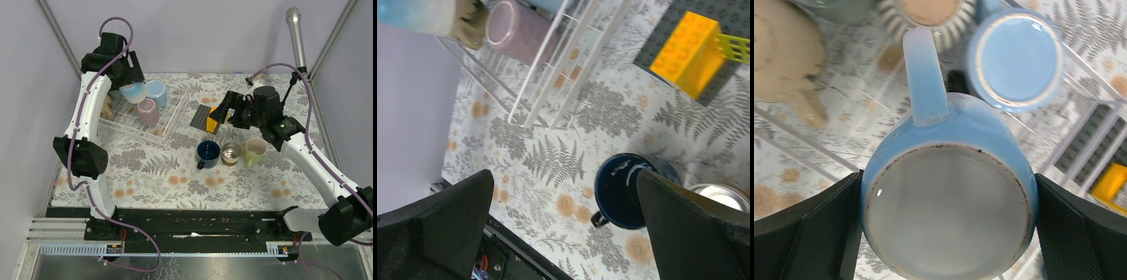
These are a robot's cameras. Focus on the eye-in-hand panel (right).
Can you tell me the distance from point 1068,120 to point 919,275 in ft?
1.262

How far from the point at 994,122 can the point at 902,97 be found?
0.939ft

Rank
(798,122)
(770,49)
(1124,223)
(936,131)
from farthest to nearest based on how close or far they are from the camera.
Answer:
1. (798,122)
2. (770,49)
3. (936,131)
4. (1124,223)

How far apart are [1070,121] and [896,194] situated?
0.392 metres

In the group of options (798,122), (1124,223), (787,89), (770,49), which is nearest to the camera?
(1124,223)

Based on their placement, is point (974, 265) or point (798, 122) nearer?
point (974, 265)

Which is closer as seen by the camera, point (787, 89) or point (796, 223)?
point (796, 223)

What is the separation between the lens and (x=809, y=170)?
392 millimetres

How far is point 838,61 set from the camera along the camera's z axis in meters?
0.375

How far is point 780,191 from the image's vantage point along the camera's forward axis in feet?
1.285

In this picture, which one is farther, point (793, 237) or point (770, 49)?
point (770, 49)

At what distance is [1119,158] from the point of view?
439 millimetres

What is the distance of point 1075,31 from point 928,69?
0.384 metres

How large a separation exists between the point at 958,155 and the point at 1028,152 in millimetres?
351

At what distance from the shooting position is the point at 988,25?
26.5 cm

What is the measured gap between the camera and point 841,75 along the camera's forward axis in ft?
1.241

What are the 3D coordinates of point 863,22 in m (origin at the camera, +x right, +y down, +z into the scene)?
(-0.102, -0.156, 0.371)

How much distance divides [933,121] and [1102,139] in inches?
16.28

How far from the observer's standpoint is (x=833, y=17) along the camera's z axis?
282 millimetres

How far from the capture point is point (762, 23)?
0.237m

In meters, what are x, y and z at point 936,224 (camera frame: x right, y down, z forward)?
(-0.001, 0.034, 0.112)

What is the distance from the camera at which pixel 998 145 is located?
10.7 cm

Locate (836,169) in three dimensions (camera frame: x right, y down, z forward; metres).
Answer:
(-0.146, 0.042, 0.396)
